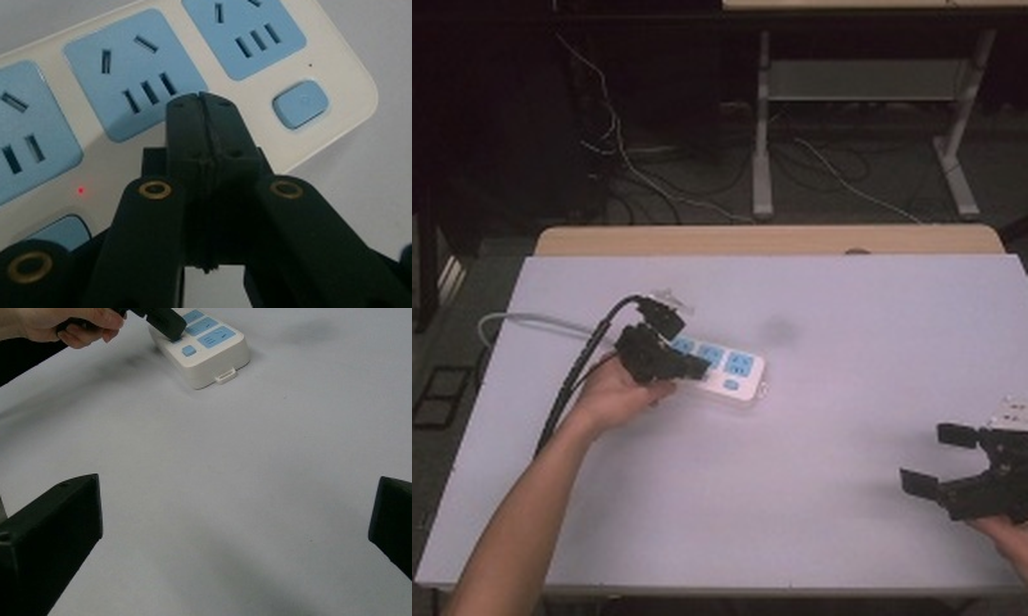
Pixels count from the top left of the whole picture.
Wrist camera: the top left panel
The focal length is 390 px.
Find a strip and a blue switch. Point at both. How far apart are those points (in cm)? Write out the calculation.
Strip: at (50, 110), depth ≈ 10.7 cm
Blue switch: at (301, 104), depth ≈ 12.5 cm
Difference in the image plane ≈ 7.6 cm
Depth difference = 12.5 − 10.7 = 1.8 cm
Total distance = √(difference in the image plane² + depth difference²) = √(7.6² + 1.8²) = 7.8 cm
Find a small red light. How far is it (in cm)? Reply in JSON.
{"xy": [81, 188], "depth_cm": 10.3}
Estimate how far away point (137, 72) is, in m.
0.116
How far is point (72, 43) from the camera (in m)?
0.115
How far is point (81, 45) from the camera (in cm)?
11.6
